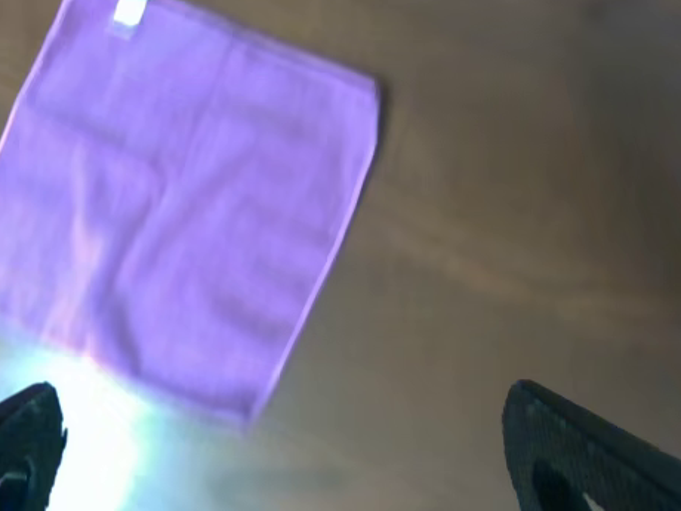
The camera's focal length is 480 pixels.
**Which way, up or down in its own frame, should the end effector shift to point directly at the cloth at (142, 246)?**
down

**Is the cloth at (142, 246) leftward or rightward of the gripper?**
left

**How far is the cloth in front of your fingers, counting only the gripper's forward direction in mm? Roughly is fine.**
287 mm

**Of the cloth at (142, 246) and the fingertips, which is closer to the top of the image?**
the cloth at (142, 246)

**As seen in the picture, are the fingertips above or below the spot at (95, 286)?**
below

